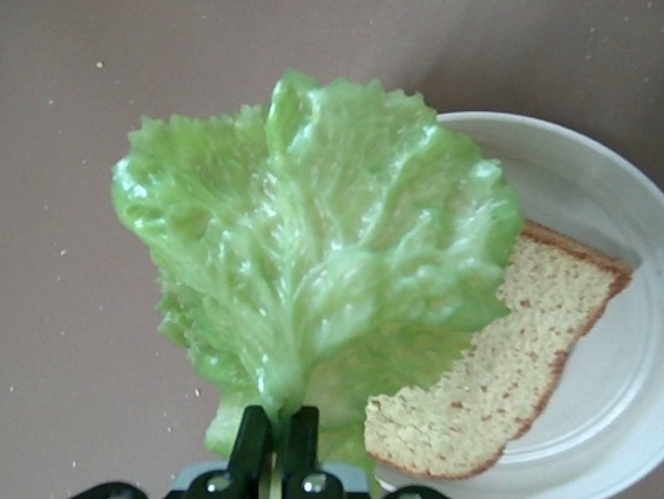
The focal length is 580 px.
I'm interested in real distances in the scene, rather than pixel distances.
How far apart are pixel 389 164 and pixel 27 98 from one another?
0.276 metres

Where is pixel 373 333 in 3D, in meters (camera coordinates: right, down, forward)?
(0.011, 0.021, 0.149)

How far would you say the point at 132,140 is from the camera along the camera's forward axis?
0.152 meters

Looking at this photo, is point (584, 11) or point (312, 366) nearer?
point (312, 366)

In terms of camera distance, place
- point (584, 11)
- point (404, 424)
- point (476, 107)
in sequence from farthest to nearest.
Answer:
point (404, 424) > point (476, 107) > point (584, 11)

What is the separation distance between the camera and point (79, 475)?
1.362ft

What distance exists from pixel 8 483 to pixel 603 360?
1.434ft

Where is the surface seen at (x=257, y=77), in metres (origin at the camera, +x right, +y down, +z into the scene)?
(-0.038, -0.087, 0.287)

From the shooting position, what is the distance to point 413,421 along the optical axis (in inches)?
11.25

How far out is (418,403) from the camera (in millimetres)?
282

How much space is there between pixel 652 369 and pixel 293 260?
19.3 centimetres

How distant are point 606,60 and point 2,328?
1.321ft

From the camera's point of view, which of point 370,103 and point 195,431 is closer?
point 370,103

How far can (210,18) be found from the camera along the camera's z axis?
0.937ft

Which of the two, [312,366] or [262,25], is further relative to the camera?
[262,25]

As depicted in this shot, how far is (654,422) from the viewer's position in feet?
0.840

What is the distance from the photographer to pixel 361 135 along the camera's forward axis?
15.1 cm

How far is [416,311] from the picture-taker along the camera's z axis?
0.149m

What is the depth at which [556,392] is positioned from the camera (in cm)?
27.5

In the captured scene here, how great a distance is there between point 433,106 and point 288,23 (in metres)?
0.081

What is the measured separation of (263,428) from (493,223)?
0.263 ft

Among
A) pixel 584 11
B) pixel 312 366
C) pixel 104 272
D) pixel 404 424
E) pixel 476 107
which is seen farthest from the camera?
pixel 104 272

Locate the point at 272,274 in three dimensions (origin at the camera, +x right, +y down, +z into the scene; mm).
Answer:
(-15, 6, 146)
